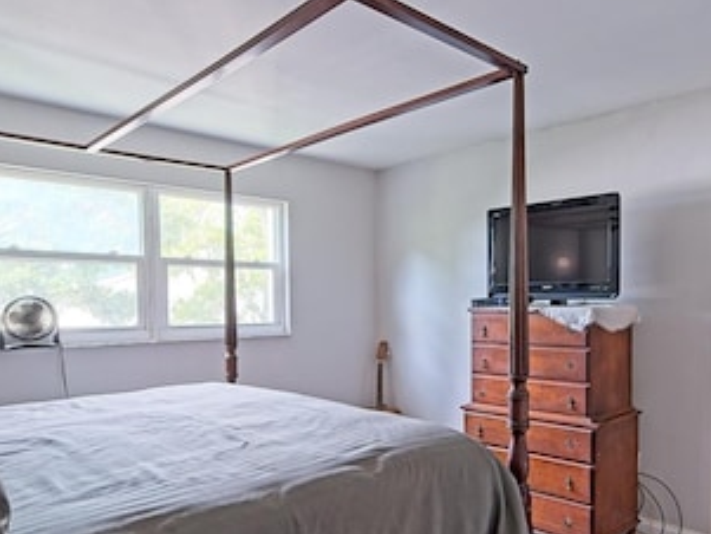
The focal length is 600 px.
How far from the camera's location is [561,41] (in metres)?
2.54

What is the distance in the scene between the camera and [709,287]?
9.54ft

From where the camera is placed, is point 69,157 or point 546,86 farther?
point 69,157

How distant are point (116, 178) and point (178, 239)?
1.71ft

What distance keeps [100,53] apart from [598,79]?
226cm

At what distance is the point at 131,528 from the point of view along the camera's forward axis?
119 centimetres

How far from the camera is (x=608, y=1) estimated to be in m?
2.21

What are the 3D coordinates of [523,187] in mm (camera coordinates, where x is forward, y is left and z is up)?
(2051, -581, 259)

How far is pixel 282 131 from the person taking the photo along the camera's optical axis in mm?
3979

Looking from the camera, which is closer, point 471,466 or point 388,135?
point 471,466

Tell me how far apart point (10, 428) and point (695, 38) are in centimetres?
301

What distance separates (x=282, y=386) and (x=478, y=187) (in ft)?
6.43

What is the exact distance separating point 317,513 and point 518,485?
2.65 feet

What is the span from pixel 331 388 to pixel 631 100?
2825 millimetres

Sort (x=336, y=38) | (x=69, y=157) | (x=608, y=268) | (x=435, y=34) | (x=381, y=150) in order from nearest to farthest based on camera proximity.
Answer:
(x=435, y=34), (x=336, y=38), (x=608, y=268), (x=69, y=157), (x=381, y=150)

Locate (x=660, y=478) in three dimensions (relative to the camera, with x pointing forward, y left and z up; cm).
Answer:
(306, -167, -116)

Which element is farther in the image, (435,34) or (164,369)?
(164,369)

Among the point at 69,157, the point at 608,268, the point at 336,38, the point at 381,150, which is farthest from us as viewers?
the point at 381,150

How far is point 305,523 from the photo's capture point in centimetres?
136

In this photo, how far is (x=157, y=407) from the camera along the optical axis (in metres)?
2.53

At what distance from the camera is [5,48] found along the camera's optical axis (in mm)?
2788

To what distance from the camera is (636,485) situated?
9.86ft

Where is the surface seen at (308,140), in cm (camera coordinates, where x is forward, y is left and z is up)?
(293, 20, 57)
